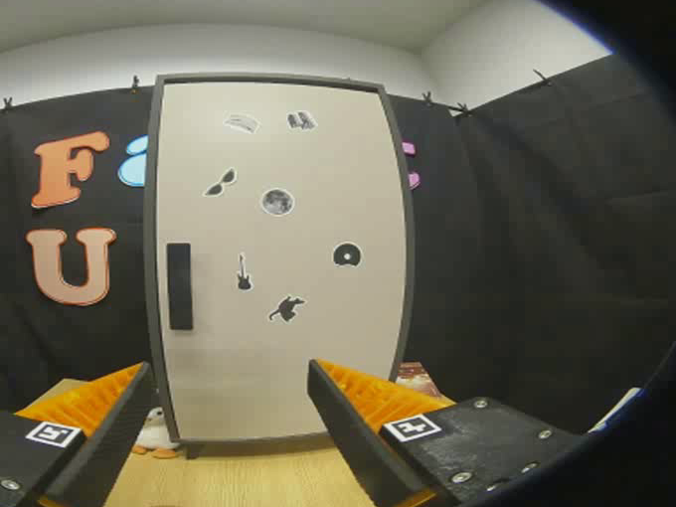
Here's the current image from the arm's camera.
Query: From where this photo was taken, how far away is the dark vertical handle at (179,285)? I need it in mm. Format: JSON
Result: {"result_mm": 341}
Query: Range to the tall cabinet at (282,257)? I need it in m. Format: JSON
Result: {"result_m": 0.394}
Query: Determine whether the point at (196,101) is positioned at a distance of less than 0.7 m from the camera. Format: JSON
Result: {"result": true}
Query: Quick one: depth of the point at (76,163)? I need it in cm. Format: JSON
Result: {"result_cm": 64.5}
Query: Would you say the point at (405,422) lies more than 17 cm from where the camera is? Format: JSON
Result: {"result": false}
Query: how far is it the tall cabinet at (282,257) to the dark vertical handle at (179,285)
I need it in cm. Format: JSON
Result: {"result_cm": 14.1}
